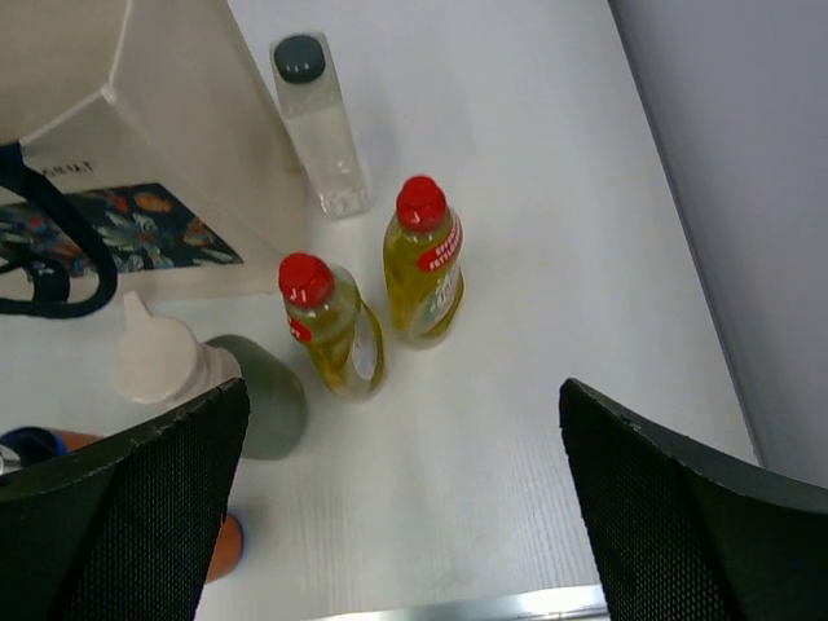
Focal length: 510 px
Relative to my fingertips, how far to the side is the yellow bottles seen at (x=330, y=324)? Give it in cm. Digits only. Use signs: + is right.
-4.6

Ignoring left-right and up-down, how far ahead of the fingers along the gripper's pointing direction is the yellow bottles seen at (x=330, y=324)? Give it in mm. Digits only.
112

